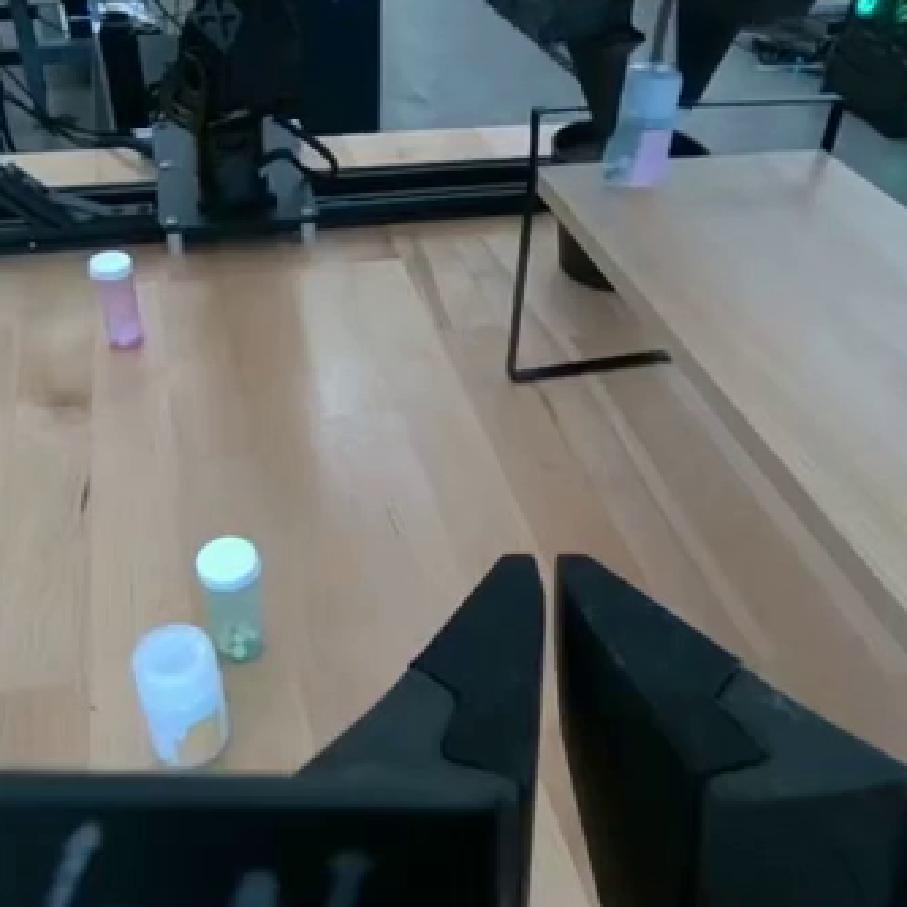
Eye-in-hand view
how to center the jaws on the pink-capped bottle at pixel 644,118? left or right, up or down, how much
A: right by 9.3cm, up by 6.3cm
B: right by 9.3cm, down by 6.3cm
C: left by 9.3cm, down by 6.3cm
D: left by 9.3cm, up by 6.3cm
=> A
Looking at this photo, what's the depth of the pink-capped bottle at pixel 644,118?
A: 47.8cm
B: 479.7cm
C: 222.3cm
D: 103.0cm
=> A
